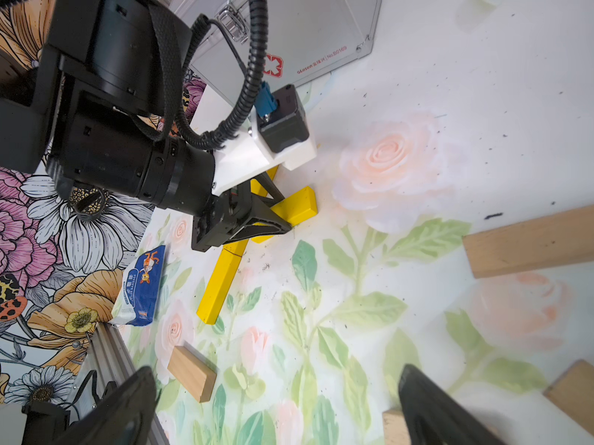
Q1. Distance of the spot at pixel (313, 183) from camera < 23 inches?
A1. yes

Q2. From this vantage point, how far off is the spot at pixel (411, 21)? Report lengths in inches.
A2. Depth: 11.5 inches.

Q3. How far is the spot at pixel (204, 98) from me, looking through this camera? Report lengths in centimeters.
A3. I'd say 60.3 centimeters.

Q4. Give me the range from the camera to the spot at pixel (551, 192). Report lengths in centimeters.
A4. Somewhere near 17.3 centimeters.

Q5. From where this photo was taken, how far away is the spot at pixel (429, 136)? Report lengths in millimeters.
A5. That's 234 millimeters.

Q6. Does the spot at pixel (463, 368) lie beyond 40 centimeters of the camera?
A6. no

